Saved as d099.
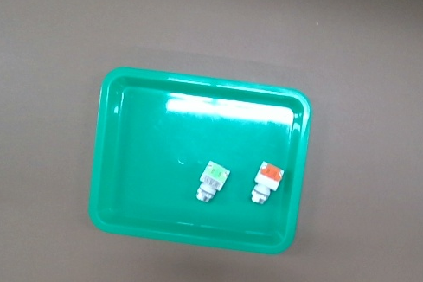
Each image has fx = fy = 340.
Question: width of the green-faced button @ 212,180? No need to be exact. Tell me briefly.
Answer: Probably around 35 mm.

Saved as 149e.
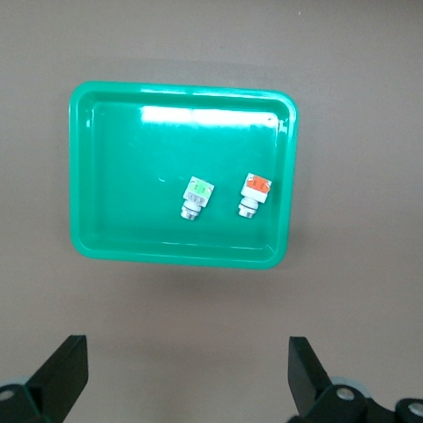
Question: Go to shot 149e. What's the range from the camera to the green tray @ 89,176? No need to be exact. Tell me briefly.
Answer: 529 mm.

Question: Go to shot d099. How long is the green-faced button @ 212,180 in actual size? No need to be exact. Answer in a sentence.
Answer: My estimate is 62 mm.

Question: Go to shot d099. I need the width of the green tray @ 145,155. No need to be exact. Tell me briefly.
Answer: Looks like 332 mm.

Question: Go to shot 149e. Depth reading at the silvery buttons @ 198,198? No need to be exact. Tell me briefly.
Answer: About 508 mm from the camera.

